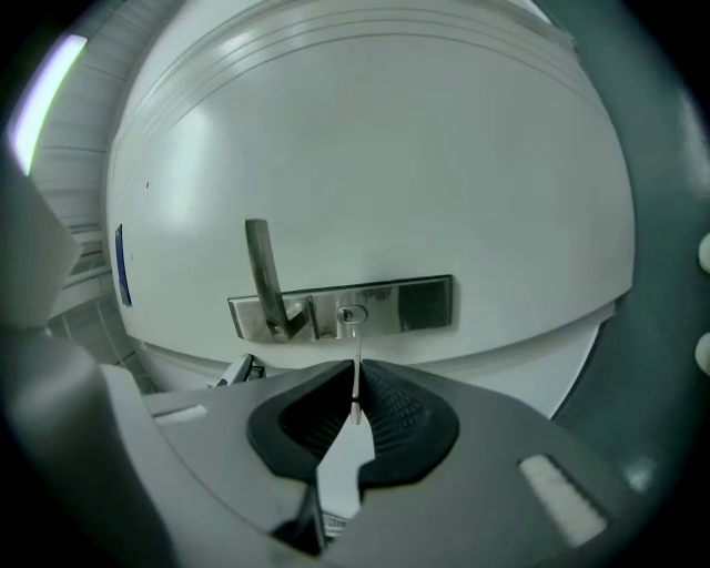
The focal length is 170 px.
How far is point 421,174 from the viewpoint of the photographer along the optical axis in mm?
169

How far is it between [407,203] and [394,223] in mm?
28

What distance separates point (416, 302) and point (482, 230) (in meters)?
0.125

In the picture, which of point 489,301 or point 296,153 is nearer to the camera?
point 296,153

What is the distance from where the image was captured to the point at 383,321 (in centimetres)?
20.4

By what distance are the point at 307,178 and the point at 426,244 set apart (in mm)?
164

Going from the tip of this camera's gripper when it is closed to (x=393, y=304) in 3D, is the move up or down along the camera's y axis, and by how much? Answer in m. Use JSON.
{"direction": "up", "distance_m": 0.024}

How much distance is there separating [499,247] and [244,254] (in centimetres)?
35.0

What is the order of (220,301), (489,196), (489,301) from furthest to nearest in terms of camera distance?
1. (220,301)
2. (489,301)
3. (489,196)

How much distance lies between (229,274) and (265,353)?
0.141 m

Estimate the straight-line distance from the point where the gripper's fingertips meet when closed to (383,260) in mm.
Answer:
124

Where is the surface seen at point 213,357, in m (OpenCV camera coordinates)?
(-0.300, 0.161, 0.263)

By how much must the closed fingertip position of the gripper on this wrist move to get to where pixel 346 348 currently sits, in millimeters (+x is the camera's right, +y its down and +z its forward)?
(-9, 46, 124)

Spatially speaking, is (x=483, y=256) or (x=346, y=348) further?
(x=346, y=348)

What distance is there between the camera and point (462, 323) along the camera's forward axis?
20.6cm

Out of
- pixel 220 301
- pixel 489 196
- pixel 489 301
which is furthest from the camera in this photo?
pixel 220 301

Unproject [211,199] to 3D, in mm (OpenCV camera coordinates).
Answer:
(-225, -125, 191)

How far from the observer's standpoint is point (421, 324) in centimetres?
20.1

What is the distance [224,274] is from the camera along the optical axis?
21.8 cm

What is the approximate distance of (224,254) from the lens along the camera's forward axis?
0.690ft

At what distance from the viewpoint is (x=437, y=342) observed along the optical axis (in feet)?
0.707

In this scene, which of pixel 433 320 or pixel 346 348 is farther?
pixel 346 348

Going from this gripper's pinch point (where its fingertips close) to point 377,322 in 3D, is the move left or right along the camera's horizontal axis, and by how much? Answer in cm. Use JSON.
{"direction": "right", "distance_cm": 3.2}

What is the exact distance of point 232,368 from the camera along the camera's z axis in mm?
211

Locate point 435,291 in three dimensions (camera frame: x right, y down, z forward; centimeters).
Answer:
(9.5, 1.3, 19.2)

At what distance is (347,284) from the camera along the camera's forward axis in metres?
0.205

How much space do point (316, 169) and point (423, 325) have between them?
0.235m
